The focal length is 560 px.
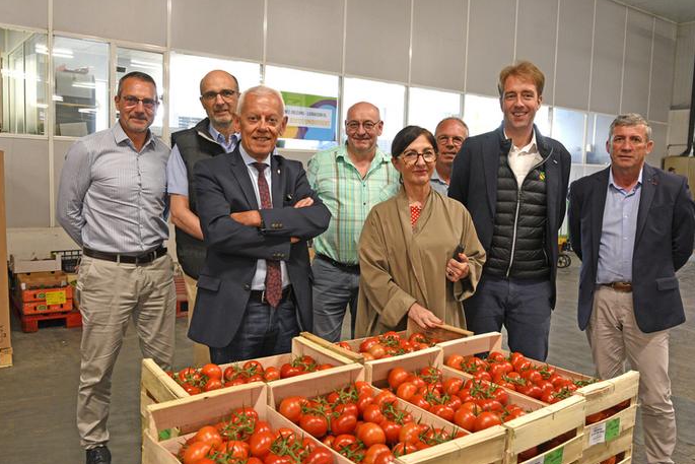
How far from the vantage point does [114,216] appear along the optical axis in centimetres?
250

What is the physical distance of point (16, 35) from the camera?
18.4 feet

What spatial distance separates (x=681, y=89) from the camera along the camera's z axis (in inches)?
541

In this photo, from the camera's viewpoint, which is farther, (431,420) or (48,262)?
(48,262)

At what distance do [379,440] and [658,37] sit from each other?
14730 millimetres

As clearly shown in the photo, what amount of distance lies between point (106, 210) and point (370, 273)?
1210mm

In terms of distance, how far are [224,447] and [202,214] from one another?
3.12 feet

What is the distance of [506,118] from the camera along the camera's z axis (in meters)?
2.50

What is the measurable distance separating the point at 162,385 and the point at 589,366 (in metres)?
3.93

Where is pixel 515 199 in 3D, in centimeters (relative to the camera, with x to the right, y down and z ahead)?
(74, -14, 249)

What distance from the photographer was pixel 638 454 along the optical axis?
3124 mm

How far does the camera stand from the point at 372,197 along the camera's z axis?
3.01 metres

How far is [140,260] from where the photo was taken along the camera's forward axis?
255 cm

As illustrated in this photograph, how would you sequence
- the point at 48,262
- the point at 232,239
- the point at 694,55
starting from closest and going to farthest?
the point at 232,239 < the point at 48,262 < the point at 694,55

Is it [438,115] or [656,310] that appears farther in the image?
[438,115]

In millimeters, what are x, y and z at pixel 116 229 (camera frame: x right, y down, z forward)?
(-1026, -9, 2494)

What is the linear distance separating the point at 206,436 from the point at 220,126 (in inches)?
70.1

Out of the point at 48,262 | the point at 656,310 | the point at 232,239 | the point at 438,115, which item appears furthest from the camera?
the point at 438,115

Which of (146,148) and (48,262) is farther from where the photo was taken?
(48,262)

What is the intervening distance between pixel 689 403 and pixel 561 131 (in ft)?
27.5

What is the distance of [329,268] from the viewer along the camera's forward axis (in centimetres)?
301

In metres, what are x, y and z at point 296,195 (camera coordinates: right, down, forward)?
(-0.20, -0.15, 2.27)

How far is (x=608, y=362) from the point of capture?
2684 mm
